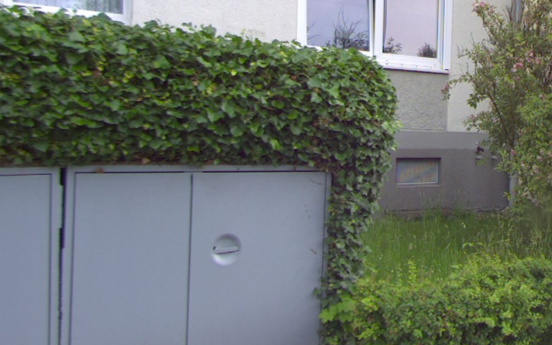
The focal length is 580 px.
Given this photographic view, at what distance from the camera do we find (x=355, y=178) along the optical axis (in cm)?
328

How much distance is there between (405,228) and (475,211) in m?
2.37

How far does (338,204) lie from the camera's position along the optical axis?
128 inches

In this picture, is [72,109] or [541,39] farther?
[541,39]

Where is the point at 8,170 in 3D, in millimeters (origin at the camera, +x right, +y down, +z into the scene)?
(-1114, -19, 2762)

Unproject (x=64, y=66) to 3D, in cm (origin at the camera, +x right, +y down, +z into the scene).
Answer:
(-91, -45, 276)

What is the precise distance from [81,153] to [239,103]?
739mm

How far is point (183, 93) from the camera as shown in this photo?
2.88 m

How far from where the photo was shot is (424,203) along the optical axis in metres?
7.57

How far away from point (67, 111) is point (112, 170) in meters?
0.32

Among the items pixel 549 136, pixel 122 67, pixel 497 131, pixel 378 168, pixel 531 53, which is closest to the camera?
pixel 122 67

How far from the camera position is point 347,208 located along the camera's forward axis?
129 inches

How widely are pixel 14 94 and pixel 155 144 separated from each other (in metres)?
0.59

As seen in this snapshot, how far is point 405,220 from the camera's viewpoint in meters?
7.41

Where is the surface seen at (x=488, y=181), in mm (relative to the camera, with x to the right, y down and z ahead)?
(3326, 166, 8712)

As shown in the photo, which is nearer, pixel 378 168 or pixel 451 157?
pixel 378 168

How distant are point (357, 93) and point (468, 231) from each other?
3.92m

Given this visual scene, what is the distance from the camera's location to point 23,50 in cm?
272

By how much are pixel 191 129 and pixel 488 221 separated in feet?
17.6

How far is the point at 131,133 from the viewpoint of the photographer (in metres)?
2.87

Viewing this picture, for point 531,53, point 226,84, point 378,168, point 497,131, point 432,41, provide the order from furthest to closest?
1. point 432,41
2. point 497,131
3. point 531,53
4. point 378,168
5. point 226,84

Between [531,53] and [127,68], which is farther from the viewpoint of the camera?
[531,53]

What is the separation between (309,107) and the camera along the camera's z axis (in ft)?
10.1
